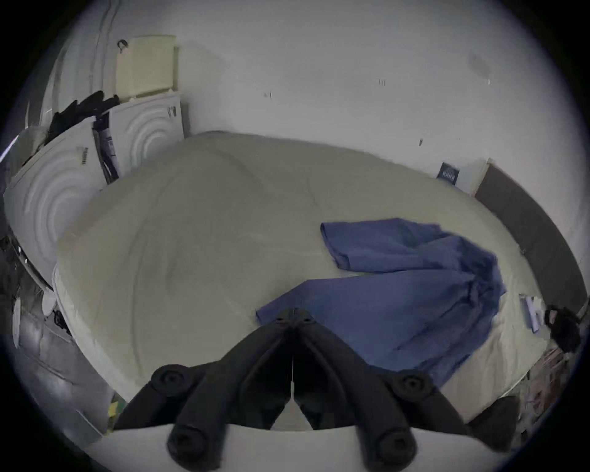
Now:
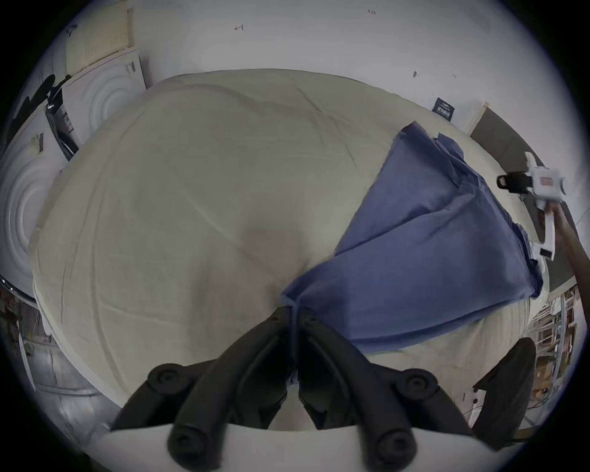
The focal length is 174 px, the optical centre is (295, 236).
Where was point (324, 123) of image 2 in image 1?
[318, 217]
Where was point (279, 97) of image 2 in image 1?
[289, 184]
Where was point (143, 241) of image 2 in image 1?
[178, 294]
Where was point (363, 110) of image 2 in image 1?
[359, 196]
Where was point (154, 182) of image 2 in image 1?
[188, 252]
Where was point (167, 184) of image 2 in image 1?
[198, 257]
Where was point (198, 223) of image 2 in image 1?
[217, 292]
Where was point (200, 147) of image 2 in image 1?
[223, 231]
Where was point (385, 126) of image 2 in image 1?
[374, 213]
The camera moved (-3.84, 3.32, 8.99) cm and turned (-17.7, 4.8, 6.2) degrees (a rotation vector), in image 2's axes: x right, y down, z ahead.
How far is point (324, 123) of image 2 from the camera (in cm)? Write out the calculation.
In image 1: (318, 217)
Lens distortion: too large to triangulate
Depth ≈ 24.4 cm
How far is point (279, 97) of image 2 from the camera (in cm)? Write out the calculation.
In image 1: (289, 184)
Lens distortion: too large to triangulate
Depth ≈ 29.3 cm
